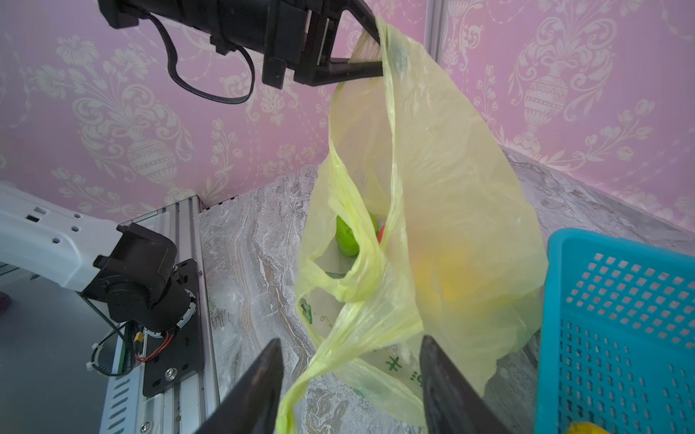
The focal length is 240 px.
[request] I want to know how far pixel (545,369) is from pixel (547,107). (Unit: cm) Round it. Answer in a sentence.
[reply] A string stretched from pixel (545,369) to pixel (547,107) would measure 53 centimetres.
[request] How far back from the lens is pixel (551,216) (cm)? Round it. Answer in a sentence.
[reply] Relative to the camera, pixel (551,216) sits at a depth of 44 centimetres.
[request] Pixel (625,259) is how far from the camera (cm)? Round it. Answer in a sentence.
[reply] The distance between the lens and pixel (625,259) is 27 centimetres.
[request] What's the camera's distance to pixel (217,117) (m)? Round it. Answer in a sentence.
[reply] From where the picture was taken, pixel (217,117) is about 0.55 metres away.
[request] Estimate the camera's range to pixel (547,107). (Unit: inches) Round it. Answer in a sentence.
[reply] The camera is separated from pixel (547,107) by 20 inches.
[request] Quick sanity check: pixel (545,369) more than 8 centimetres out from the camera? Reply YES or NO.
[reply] YES
